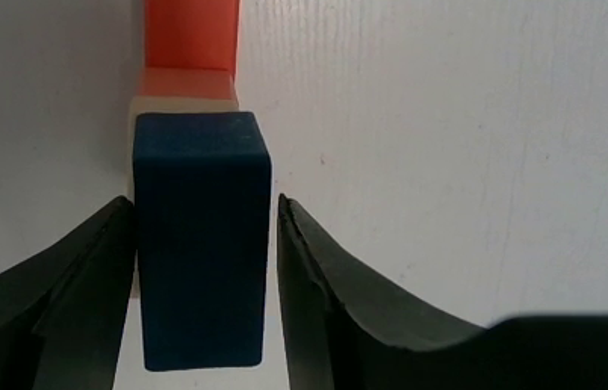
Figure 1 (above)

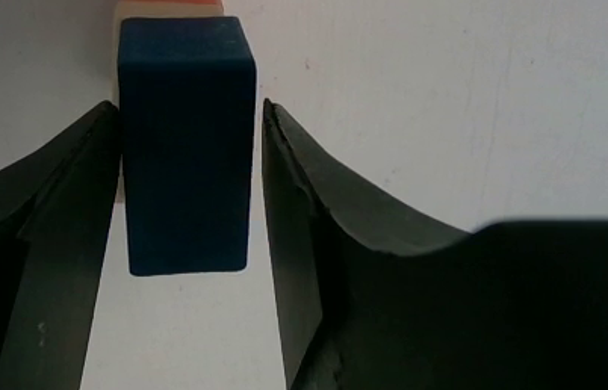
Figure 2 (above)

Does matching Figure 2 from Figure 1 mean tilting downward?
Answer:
Yes
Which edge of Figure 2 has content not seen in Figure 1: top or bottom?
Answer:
Bottom
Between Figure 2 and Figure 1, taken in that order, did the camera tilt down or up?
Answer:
Up
